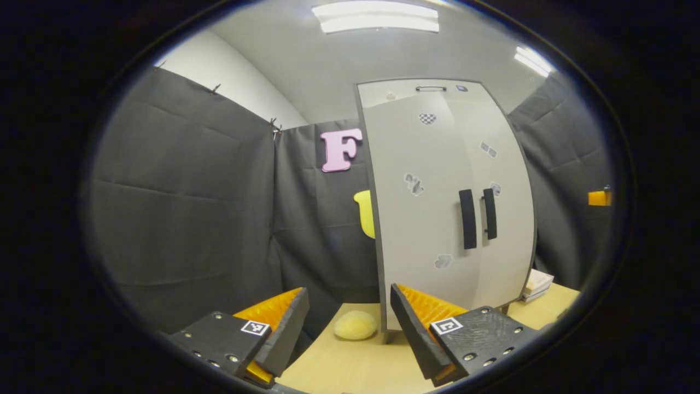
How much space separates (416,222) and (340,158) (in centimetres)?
40.0

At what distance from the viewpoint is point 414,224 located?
0.215 metres

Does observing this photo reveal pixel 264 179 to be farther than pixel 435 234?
Yes

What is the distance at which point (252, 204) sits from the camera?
21.45 inches

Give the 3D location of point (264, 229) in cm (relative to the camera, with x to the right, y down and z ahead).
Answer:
(-29.9, 12.1, 55.6)

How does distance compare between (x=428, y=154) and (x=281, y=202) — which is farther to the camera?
(x=281, y=202)

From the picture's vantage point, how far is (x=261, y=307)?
8.4 cm

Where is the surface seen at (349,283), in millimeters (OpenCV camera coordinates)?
(-2, 328, 535)

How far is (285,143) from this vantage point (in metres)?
0.564

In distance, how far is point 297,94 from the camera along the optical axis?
4.508 feet

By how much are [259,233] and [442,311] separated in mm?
609

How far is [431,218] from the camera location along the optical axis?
0.207 m

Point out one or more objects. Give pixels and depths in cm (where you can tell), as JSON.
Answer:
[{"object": "desk", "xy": [356, 366]}, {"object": "cabinet", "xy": [448, 202], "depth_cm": 20.0}]

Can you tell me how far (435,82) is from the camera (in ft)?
0.713

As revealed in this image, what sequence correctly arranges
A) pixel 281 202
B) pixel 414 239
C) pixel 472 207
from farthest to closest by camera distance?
pixel 281 202 → pixel 414 239 → pixel 472 207

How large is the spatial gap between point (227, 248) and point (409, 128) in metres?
0.592

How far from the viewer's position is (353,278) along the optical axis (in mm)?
534

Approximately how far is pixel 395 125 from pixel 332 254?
1.529ft
